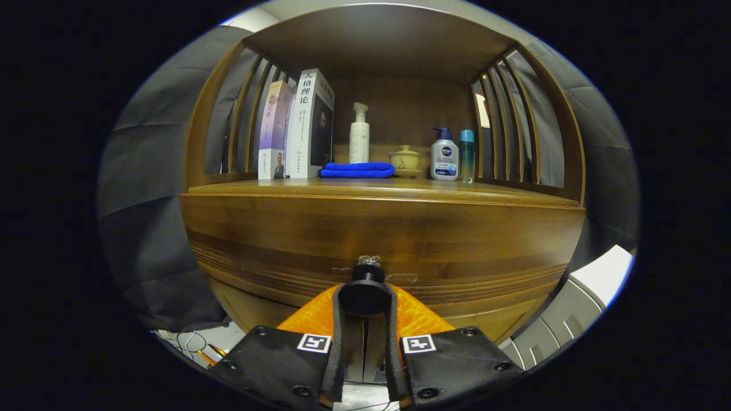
1. Which is nearer to the camera, would you say: the surface at [319, 278] or the surface at [322, 86]?
The surface at [319, 278]
2. Is the surface at [446, 130] at a shallower depth than the surface at [393, 242]? Return a boolean.
False
3. I'd like the distance from the camera to the surface at [458, 161]. Give it in cm. Write numbers in words.
Thirty-nine centimetres
4. State how much farther from the camera the surface at [514, 162] is than the surface at [438, 249]. Give it in cm. Write numbers in words.
Thirteen centimetres
5. The surface at [446, 130] is how far from the surface at [322, 86] (cm)? Write numbers in words.
Twenty-nine centimetres
